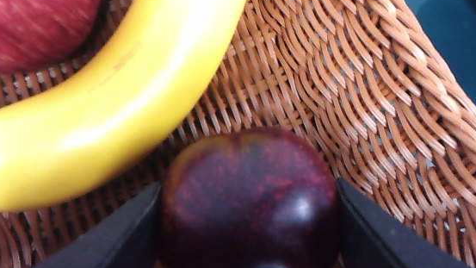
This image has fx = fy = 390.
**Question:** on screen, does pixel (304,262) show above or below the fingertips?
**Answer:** Below.

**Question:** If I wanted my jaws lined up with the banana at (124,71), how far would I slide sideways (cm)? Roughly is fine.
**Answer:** 4 cm left.

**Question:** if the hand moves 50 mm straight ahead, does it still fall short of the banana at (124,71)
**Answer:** No.

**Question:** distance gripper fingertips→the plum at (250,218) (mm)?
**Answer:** 29 mm.

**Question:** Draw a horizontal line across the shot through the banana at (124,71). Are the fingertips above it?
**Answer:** No.

